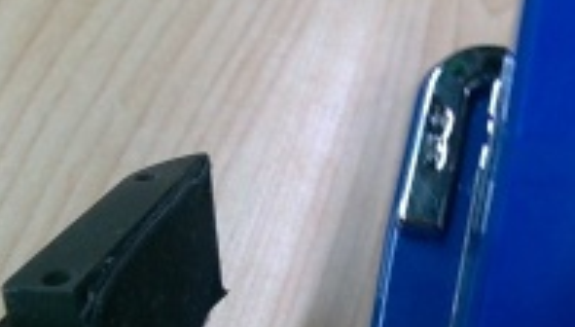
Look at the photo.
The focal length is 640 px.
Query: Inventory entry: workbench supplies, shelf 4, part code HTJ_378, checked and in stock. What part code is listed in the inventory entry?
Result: The part code listed is HTJ_378.
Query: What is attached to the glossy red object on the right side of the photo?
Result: The glossy object on the right is blue, not red, and it has a shiny metal piece on it.
Query: Give the depth of the point seen at x=547, y=267 relative to the camera. Tell me briefly.
Result: 3.4 in or so.
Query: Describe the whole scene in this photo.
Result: A pale surface with wood grain fills the background. A black part with small holes, likely a gripper finger, reaches in from the lower left. On the right is a glossy blue object with a shiny, curved metal piece on it, cut off by the edge of the photo.
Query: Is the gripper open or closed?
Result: It can't be told for sure, because only one finger of the gripper appears to be in view.
